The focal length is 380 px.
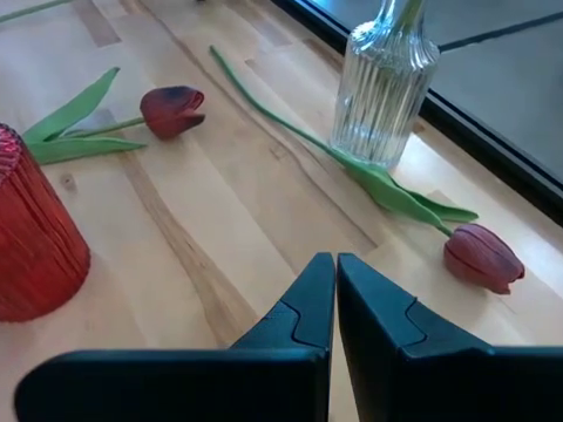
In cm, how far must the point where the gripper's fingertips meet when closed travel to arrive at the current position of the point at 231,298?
12.3

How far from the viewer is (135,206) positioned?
25.5 cm

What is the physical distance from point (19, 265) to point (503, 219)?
0.291m

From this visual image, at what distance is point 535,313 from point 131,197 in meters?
0.265

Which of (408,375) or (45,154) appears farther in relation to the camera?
(45,154)

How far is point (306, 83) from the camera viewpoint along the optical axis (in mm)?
354

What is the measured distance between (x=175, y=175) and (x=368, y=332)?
0.226m

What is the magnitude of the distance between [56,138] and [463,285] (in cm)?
29.1

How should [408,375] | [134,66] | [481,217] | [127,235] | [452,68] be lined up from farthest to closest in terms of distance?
[452,68], [134,66], [481,217], [127,235], [408,375]

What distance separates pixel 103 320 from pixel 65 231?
0.051 m

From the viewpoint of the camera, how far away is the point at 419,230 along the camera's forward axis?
0.830 ft

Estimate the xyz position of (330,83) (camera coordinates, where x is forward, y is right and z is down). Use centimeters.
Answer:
(35.7, 4.7, -12.1)

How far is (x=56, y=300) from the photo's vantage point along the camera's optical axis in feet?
0.676

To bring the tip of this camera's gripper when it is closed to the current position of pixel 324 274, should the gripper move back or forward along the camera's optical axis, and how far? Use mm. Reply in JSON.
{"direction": "back", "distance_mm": 21}

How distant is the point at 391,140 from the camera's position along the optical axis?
26.9 centimetres

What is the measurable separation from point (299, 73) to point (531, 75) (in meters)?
2.235

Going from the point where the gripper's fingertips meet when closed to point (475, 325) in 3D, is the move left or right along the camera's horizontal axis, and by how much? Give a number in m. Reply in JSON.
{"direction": "right", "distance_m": 0.095}

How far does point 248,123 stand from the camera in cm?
31.3

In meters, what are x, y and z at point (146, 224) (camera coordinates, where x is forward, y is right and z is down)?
(0.247, -0.085, 0.008)

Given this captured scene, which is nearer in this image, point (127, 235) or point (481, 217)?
point (127, 235)

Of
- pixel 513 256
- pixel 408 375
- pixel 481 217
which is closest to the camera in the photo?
pixel 408 375

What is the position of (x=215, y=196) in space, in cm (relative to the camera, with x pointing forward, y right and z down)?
(26.4, -4.5, -1.0)

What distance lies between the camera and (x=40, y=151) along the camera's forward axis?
0.878 feet

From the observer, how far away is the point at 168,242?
0.240m

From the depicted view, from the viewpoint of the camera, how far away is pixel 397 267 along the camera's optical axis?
9.26 inches

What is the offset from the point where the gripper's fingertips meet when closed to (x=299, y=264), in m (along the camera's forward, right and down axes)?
(0.125, -0.006, 0.015)

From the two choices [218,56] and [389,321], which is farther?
[218,56]
